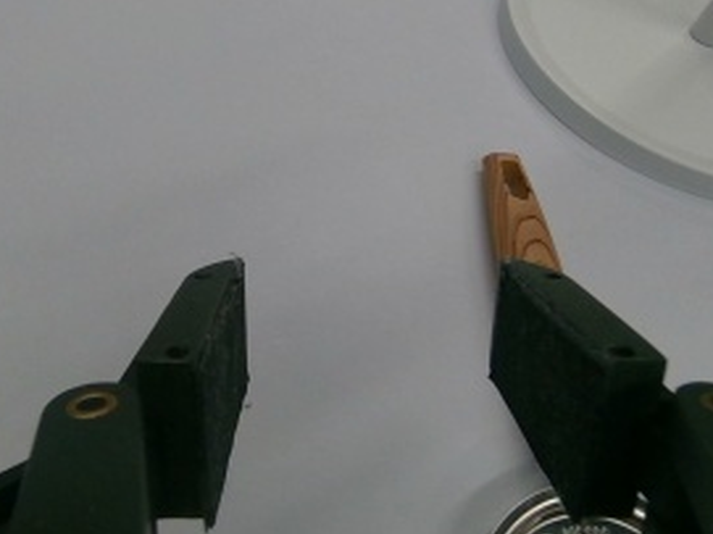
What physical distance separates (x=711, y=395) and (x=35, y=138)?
0.240 meters

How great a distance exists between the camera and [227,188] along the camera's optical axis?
22.3cm

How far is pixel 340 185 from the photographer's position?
23.1 centimetres

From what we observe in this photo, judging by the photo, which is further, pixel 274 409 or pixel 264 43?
pixel 264 43

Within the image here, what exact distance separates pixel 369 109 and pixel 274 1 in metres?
0.090

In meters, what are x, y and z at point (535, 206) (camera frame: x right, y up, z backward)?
(0.067, 0.023, -0.223)

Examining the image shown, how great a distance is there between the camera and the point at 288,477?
0.167 metres

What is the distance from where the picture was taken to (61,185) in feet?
0.697

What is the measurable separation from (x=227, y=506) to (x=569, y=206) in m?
0.176

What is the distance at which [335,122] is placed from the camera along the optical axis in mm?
251

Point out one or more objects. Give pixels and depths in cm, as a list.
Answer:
- wooden handle (519,214): 21.9 cm

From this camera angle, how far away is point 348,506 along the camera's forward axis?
0.166 metres

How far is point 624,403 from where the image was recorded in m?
0.074

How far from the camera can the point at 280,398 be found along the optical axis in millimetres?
180

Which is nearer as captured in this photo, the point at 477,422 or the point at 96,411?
the point at 96,411

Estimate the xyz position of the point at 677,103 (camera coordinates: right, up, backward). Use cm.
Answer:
(14.7, 7.5, -27.5)

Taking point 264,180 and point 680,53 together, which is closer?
point 264,180

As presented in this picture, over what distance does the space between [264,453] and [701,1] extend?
33.9 centimetres
